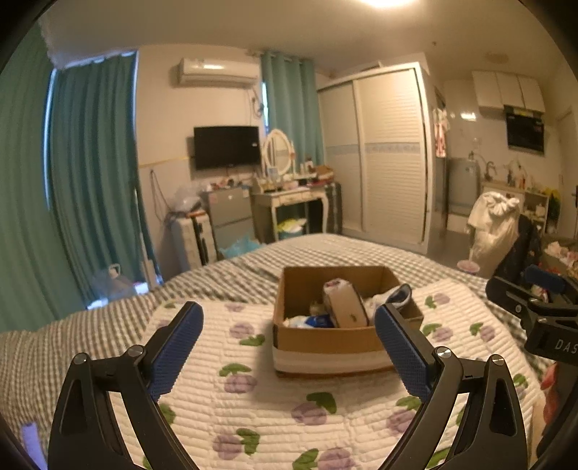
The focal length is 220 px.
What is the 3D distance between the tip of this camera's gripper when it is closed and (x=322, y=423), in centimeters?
22.8

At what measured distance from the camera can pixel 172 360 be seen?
0.075 meters

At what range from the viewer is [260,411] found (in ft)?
0.790

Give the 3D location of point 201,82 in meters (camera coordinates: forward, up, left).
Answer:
(1.714, 1.632, 0.870)

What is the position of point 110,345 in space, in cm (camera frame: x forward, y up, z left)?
(30.5, -20.3, 35.3)

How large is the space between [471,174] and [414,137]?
1.370 m

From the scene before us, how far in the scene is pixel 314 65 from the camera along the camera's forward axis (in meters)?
2.434

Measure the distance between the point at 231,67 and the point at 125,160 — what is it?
1400 millimetres

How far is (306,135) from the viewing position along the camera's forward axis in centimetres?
261.0

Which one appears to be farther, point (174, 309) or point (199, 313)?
point (174, 309)

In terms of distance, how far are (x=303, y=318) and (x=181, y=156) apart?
202.3 centimetres

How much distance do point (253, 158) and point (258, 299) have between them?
2.071m

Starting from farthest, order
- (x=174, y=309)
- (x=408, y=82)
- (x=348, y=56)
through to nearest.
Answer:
(x=348, y=56), (x=408, y=82), (x=174, y=309)

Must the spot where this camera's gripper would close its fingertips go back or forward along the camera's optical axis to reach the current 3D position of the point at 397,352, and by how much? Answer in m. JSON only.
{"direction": "back", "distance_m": 0.047}

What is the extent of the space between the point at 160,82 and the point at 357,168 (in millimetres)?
2410

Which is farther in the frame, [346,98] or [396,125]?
[346,98]

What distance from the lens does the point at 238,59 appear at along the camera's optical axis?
1869 mm

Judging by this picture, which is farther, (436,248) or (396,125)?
(436,248)

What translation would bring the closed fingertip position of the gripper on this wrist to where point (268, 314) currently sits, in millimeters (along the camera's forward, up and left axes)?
(319, -115, 37)

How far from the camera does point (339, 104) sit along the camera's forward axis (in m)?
2.387

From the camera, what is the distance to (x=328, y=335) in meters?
0.259

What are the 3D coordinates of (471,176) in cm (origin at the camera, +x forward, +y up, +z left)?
(223.3, 93.5, -259.3)

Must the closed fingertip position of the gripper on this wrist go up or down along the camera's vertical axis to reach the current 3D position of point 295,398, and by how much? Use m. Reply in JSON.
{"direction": "down", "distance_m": 0.186}

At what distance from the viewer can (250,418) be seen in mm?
232

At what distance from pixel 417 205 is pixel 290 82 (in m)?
2.106

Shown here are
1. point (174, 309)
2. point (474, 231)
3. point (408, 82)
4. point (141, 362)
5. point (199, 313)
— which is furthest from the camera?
point (408, 82)

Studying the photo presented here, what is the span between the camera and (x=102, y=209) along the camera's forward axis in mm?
1465
